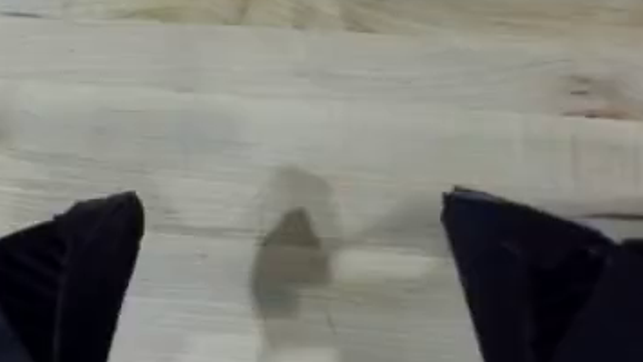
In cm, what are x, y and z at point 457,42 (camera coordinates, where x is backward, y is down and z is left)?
(-41.5, -8.7, -8.4)

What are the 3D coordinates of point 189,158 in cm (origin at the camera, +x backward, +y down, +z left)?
(-41.5, -1.4, 8.4)

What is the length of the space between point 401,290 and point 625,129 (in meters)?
0.17

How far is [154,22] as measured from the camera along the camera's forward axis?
1.395 feet

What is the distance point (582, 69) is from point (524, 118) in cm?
4.7

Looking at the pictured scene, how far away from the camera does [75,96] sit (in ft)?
1.39

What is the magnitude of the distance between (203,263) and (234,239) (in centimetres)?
2.4

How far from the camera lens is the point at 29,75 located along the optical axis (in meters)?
0.42

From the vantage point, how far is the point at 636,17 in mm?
412

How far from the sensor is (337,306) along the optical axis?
401 millimetres

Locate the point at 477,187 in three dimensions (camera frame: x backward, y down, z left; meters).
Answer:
(-0.406, 0.004, -0.094)

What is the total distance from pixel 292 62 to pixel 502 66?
0.13m

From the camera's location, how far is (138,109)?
0.42 metres

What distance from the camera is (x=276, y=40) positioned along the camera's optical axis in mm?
420

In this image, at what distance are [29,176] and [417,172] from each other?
24.6 centimetres

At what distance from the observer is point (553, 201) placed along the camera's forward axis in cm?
40.4

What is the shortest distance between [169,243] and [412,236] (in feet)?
0.49

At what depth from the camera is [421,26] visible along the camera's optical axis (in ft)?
1.37
